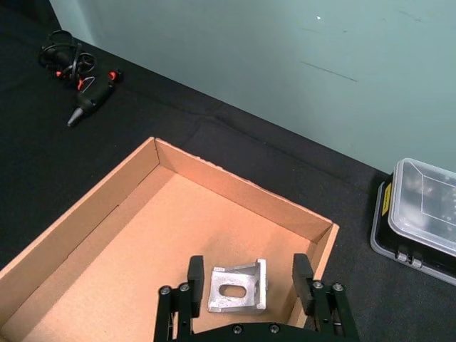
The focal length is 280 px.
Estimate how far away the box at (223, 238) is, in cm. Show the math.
Physical size ≈ 23.7 cm
Endpoints: (35, 240), (335, 238)
Size in the image = √((335 - 35)² + (240 - 238)²) = 300 px
Depth = focal length · physical size / size in the image = 280 · 23.7 / 300 = 22.1 cm
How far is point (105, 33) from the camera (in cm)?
86.8
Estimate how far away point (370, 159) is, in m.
0.642
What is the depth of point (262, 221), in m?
0.282
